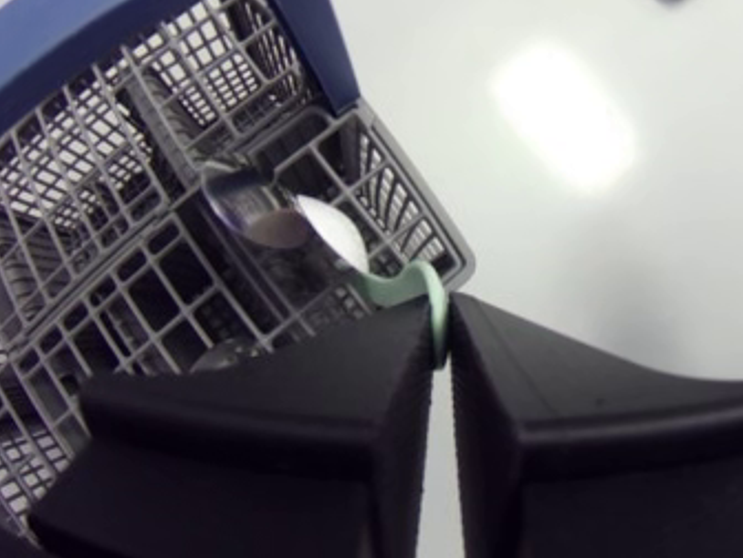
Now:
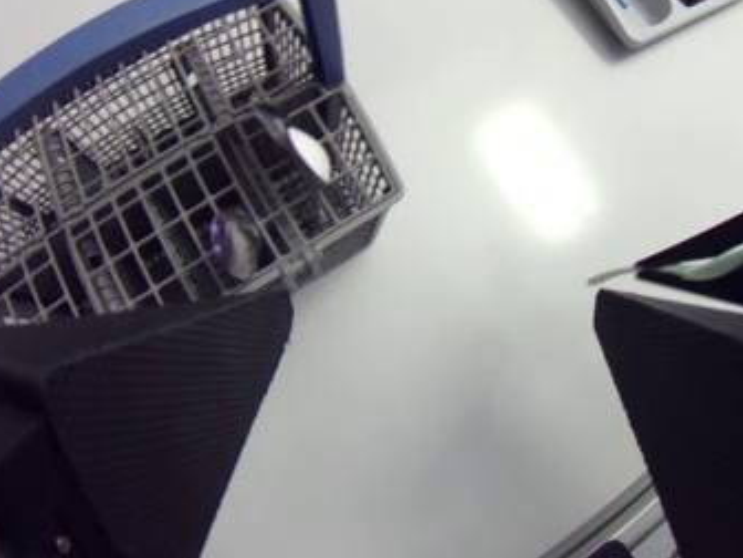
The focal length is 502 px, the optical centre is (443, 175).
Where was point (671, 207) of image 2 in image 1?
out of view
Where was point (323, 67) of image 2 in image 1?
[322, 82]
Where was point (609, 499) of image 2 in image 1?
hidden
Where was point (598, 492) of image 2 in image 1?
hidden
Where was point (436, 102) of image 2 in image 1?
[473, 82]
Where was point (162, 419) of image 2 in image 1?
on the gripper
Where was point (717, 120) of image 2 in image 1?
out of view
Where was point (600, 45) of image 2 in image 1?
out of view
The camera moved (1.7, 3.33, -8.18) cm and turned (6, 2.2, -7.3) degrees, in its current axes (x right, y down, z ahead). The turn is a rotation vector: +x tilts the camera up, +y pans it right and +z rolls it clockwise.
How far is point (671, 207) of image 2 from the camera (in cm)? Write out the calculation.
In image 1: out of view, so can't triangulate
Estimated depth ~ 40.1 cm
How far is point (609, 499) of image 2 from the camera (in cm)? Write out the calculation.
In image 1: hidden, so can't triangulate
Estimated depth ~ 31.0 cm
